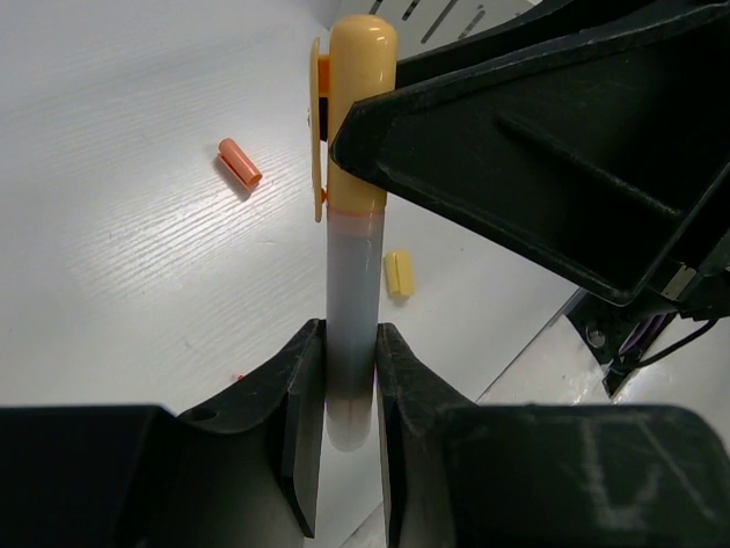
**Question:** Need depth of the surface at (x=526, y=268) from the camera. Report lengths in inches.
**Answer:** It's about 19.8in away.

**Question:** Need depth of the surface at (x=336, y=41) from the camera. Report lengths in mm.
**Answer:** I'd estimate 94mm.

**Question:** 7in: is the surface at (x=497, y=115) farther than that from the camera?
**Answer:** no

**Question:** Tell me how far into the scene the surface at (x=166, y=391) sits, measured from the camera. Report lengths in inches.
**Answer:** Somewhere near 12.4in.

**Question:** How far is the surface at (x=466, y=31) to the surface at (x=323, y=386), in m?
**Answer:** My estimate is 0.468m.

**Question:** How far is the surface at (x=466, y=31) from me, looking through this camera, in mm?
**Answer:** Somewhere near 458mm.

